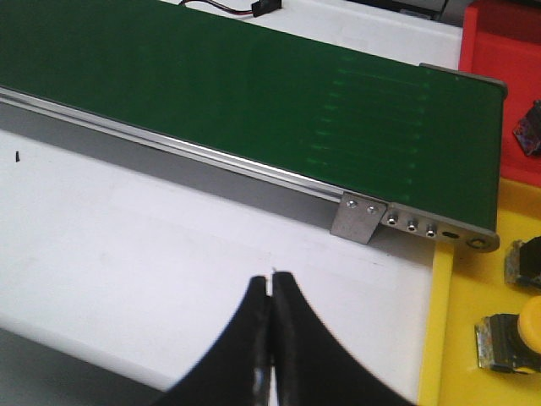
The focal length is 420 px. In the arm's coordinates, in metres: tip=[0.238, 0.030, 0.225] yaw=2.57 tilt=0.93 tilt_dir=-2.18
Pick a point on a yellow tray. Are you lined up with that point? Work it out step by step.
Yellow tray: at (448, 331)
Going straight down, the gripper lands at: (264, 403)
Gap right in the picture ≈ 0.143 m
Gap up in the picture ≈ 0.049 m
Picture right, in the arm's axes = (cos(yaw), sin(yaw)) = (cos(2.57), sin(2.57)) = (-0.841, 0.541)
Picture up, in the arm's axes = (-sin(yaw), cos(yaw)) = (-0.541, -0.841)
Move = gap right × picture right + gap up × picture up = 0.143 × (-0.841, 0.541) + 0.049 × (-0.541, -0.841) = (-0.147, 0.036) m
Goal = tip + move = (0.238, 0.030) + (-0.147, 0.036) = (0.091, 0.066) m
Distance to move = √((-0.147)² + 0.036²) = 0.151 m
Lined up (within 0.02 m)? 0.151 ≥ 0.02, so no
